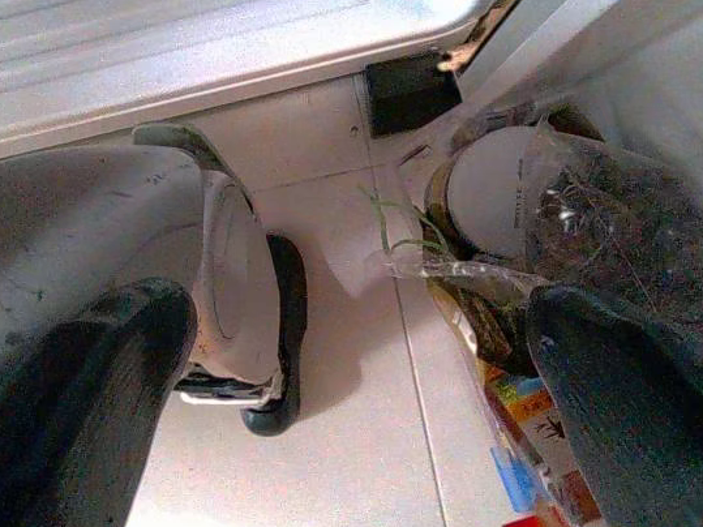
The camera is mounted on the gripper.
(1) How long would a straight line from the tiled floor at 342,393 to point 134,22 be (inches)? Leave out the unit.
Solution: 15.8
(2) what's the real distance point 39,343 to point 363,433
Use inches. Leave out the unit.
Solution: 20.9
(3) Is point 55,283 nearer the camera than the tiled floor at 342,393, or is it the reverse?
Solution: point 55,283
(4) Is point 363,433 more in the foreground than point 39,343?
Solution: no
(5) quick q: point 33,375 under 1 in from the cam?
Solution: no
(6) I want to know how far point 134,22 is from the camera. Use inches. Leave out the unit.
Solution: 15.1
